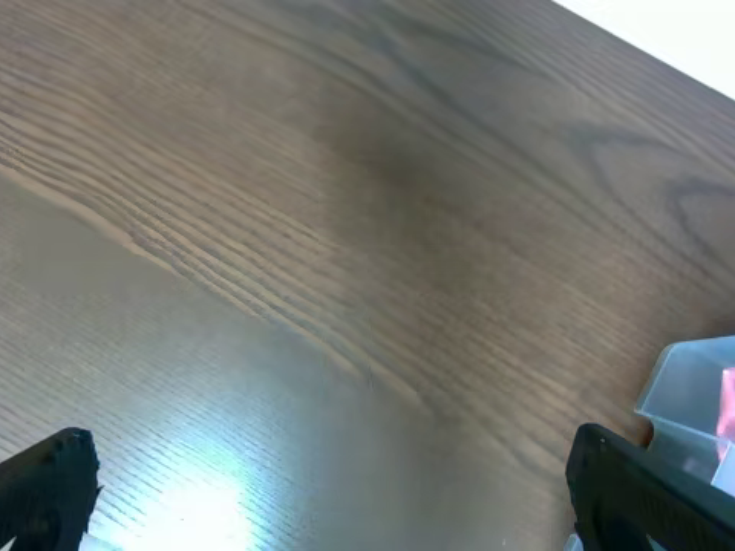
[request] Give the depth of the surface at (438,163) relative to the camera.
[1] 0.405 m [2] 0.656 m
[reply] [1] 0.405 m
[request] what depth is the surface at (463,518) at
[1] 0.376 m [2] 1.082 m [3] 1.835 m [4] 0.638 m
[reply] [1] 0.376 m
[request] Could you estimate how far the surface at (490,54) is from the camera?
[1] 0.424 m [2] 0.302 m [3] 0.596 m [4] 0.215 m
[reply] [1] 0.424 m
